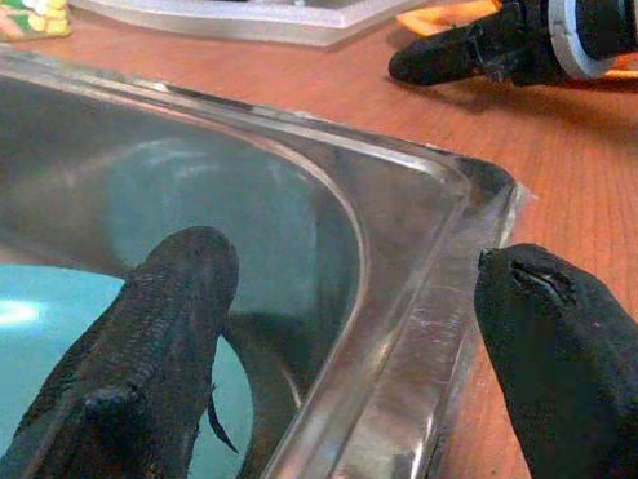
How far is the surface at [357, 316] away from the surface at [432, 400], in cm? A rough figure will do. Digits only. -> 3
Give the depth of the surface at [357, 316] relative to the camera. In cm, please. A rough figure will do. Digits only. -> 15
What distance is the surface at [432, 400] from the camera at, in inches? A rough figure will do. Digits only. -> 5
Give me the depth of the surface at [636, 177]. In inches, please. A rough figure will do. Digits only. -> 10
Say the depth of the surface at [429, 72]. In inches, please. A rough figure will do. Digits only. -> 13
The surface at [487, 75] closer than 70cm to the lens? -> Yes.
